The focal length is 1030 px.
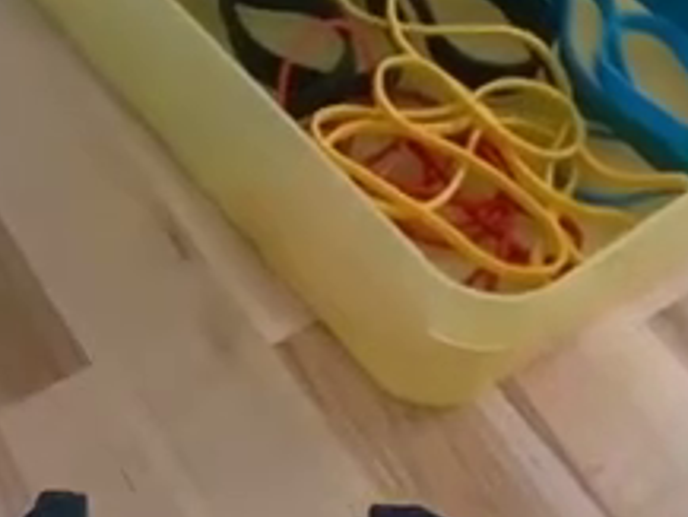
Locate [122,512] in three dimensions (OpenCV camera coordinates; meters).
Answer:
(-0.054, 0.062, 0.242)

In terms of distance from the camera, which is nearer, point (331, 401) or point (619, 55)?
point (331, 401)

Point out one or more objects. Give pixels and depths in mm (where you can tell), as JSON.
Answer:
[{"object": "bin", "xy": [499, 302], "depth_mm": 214}, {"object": "rubber bands", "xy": [470, 84]}]

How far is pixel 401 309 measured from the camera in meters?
0.235

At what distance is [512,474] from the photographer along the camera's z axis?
10.41 inches

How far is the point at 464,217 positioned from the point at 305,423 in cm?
7.7

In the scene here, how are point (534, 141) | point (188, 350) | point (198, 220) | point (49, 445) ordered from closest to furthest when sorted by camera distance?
point (49, 445), point (188, 350), point (198, 220), point (534, 141)

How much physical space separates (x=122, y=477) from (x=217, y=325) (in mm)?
51

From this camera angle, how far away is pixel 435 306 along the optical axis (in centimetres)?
22.2

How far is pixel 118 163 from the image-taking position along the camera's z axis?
0.999ft

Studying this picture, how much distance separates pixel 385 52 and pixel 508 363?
11.2cm

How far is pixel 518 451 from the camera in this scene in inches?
10.56

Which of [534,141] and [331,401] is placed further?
[534,141]

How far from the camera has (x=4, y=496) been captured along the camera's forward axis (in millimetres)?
239

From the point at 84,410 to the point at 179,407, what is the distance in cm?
2.5

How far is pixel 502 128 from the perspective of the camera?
306mm

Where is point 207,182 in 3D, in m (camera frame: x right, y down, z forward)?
(-0.040, -0.022, 0.298)

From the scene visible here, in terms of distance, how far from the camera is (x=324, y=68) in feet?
1.040
